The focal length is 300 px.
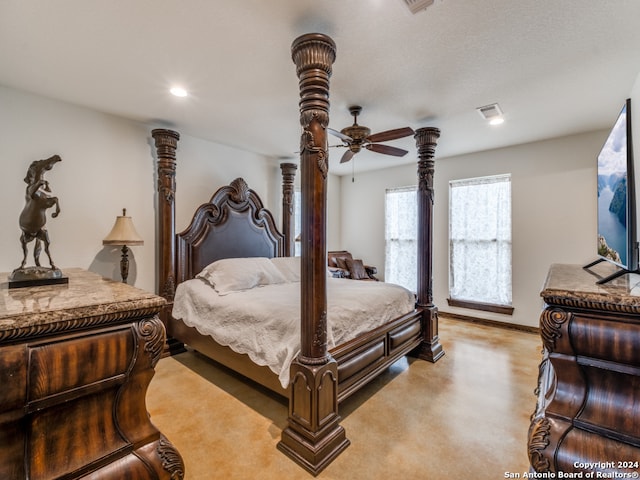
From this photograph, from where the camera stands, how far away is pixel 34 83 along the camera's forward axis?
2.51 meters

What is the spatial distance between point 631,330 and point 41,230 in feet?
8.31

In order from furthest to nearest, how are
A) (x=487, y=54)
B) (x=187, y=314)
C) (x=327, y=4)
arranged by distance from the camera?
(x=187, y=314) → (x=487, y=54) → (x=327, y=4)

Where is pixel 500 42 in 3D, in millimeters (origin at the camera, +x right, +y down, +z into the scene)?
(1181, -1293, 1957)

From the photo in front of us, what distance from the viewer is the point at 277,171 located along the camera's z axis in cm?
497

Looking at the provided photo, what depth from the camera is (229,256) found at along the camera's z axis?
400cm

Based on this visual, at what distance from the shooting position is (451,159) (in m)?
4.91

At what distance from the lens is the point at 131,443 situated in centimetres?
105

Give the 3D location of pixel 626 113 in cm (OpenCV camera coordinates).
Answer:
(163, -67, 159)

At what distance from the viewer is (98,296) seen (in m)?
1.14

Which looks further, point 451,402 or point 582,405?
point 451,402

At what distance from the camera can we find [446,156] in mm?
4898

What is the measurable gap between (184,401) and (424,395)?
2013 mm

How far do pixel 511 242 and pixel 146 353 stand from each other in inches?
187

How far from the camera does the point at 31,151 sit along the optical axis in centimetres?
273

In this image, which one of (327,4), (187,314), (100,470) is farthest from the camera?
(187,314)

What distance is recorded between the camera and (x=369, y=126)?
3.57m

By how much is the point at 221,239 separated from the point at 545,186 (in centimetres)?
442

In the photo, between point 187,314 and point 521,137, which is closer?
point 187,314

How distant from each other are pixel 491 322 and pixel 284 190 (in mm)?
3757

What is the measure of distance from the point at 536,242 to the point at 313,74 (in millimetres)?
3997

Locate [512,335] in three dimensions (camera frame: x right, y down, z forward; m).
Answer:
(2.62, 1.30, 4.07)

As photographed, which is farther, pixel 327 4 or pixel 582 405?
pixel 327 4
